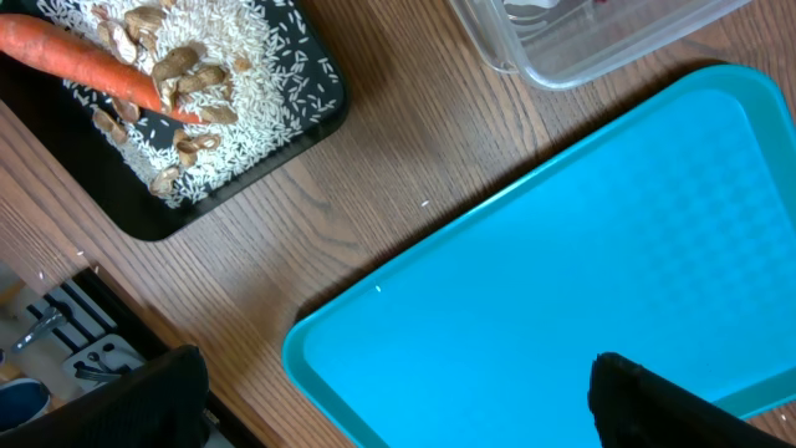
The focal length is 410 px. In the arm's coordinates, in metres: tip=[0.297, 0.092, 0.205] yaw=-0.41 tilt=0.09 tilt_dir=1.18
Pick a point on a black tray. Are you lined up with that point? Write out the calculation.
Black tray: pixel (34, 93)
Where the gripper would land: (399, 167)
Offset right in the image ≈ -0.250 m
Offset up in the image ≈ 0.049 m
Image right, in the arm's axes = (cos(yaw), sin(yaw)) = (cos(-0.41), sin(-0.41)) = (0.917, -0.399)
Image up, in the arm's axes = (-sin(yaw), cos(yaw)) = (0.399, 0.917)
Move = offset right × image right + offset up × image up = -0.250 × (0.917, -0.399) + 0.049 × (0.399, 0.917) = (-0.210, 0.145) m
Goal = tip + move = (0.297, 0.092) + (-0.210, 0.145) = (0.087, 0.237) m
Distance to move = √((-0.210)² + 0.145²) = 0.255 m
Lined up (within 0.02 m)? 0.255 ≥ 0.02, so no
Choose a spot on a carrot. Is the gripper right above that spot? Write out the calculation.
Carrot: pixel (51, 50)
Where the gripper would land: (399, 167)
Offset right in the image ≈ -0.216 m
Offset up in the image ≈ 0.076 m
Image right, in the arm's axes = (cos(yaw), sin(yaw)) = (cos(-0.41), sin(-0.41)) = (0.917, -0.399)
Image up, in the arm's axes = (-sin(yaw), cos(yaw)) = (0.399, 0.917)
Move = offset right × image right + offset up × image up = -0.216 × (0.917, -0.399) + 0.076 × (0.399, 0.917) = (-0.168, 0.156) m
Goal = tip + move = (0.297, 0.092) + (-0.168, 0.156) = (0.129, 0.248) m
Distance to move = √((-0.168)² + 0.156²) = 0.229 m
Lined up (within 0.02 m)? 0.229 ≥ 0.02, so no
